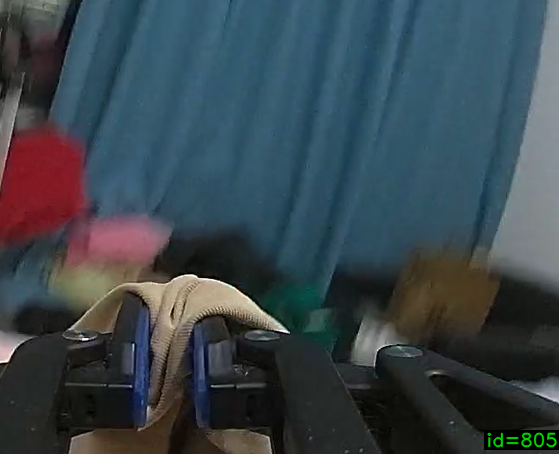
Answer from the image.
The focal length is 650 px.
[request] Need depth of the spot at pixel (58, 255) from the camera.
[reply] Around 151cm.
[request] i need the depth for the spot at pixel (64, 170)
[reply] Around 139cm.
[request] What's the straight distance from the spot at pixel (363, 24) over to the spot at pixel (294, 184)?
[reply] Around 55cm.
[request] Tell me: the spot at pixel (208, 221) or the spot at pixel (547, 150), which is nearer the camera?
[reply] The spot at pixel (208, 221).
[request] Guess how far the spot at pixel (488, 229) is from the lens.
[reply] Around 233cm.
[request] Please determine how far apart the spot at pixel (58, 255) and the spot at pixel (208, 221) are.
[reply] Around 50cm.
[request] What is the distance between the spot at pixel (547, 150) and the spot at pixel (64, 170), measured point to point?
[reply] Around 167cm.
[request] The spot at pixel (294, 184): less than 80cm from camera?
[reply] No.
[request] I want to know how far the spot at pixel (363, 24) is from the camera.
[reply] Around 197cm.
